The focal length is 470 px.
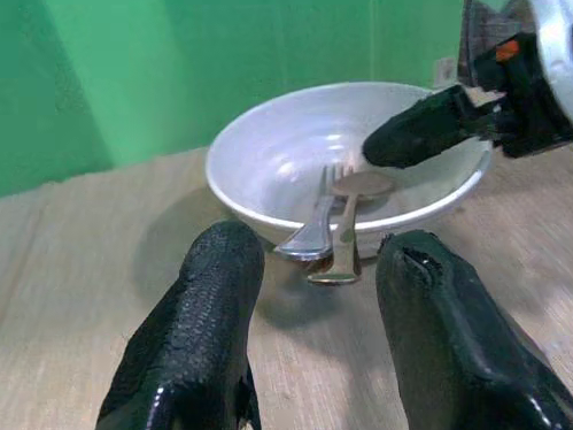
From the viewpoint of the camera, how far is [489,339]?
0.063m

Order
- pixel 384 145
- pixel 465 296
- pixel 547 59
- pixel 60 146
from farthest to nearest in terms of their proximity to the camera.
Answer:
pixel 60 146 > pixel 384 145 > pixel 547 59 > pixel 465 296

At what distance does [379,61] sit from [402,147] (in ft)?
0.577

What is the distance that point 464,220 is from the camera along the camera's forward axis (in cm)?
28.7

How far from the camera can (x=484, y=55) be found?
0.733 ft

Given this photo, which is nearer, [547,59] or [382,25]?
[547,59]

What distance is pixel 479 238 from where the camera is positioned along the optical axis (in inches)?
10.78

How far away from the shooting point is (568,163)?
12.43 inches

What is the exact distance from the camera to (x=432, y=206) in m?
0.217

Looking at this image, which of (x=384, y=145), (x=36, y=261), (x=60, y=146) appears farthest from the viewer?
(x=60, y=146)

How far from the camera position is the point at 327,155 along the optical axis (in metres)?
0.326

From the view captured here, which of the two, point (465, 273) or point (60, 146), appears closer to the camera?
point (465, 273)

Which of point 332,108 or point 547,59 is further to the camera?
point 332,108

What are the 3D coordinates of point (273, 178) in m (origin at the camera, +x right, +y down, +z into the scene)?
(-0.009, -0.024, 0.315)

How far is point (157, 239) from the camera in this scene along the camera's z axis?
31.6 cm

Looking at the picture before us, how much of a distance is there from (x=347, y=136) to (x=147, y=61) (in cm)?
16.4

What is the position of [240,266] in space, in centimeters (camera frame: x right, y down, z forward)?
(-0.8, 0.9, 8.1)

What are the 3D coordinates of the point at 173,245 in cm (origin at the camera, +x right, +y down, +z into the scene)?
(-7.5, 2.0, 30.8)

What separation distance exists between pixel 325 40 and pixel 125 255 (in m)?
0.227

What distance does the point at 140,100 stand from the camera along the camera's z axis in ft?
1.208

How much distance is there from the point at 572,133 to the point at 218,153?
0.190 meters

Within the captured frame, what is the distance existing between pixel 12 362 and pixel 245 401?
232mm

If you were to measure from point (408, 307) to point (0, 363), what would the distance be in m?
0.255
